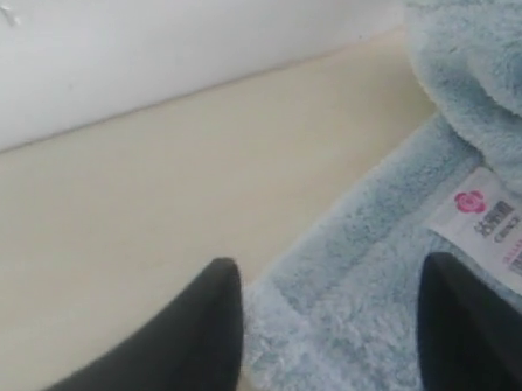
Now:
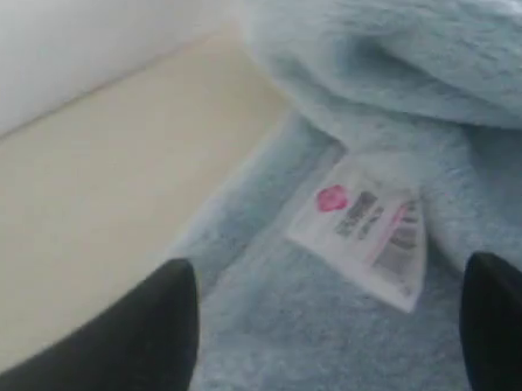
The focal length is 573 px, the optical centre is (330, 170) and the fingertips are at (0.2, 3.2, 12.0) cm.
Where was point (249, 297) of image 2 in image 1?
[397, 271]
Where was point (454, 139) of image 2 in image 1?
out of view
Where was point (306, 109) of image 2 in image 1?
[453, 118]
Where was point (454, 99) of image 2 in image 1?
out of view
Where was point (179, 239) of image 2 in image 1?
[331, 212]
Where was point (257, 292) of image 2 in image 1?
[404, 268]
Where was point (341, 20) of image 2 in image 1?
out of view
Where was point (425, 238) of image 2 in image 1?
out of view
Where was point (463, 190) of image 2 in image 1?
out of view
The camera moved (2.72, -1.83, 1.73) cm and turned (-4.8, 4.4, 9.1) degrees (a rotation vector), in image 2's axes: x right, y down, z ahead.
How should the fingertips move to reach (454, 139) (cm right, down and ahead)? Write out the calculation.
Same point in image 1: out of view, so can't triangulate
Depth ≈ 14.2 cm
Right of the camera = (x - centre x) · depth / focal length = (454 - 330) · 14.2 / 573 = 3.1 cm
Down from the camera = (y - centre y) · depth / focal length = (139 - 170) · 14.2 / 573 = -0.8 cm
Offset = (right, down, depth) - fingertips = (3.1, -0.8, 14.2) - (0.2, 3.2, 12.0) = (2.9, -4.0, 2.2) cm
Between the fingers? no
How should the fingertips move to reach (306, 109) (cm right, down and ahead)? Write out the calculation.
Same point in image 1: (453, 118)
Lens distortion: small
With the camera's turn undone = (453, 118) rotated by (4.8, -4.4, -9.1) degrees = (396, 55)
Parallax in x = 396 - 306 = 90 px
Pixels from centre = 396 - 330 = 66 px
Depth = (focal length · move right - pixels from centre · move ahead) / parallax = (573 · 2.72 - 66 · 1.73) / 90 = (1558.56 - 114.18) / 90 = 1444.38 / 90 = 16.0 cm
Right of the camera = (x - centre x) · depth / focal length = (306 - 330) · 16.0 / 573 = -0.7 cm
Down from the camera = (y - centre y) · depth / focal length = (109 - 170) · 16.0 / 573 = -1.7 cm
Offset = (right, down, depth) - fingertips = (-0.7, -1.7, 16.0) - (0.2, 3.2, 12.0) = (-0.9, -4.9, 4.0) cm
Between the fingers? no
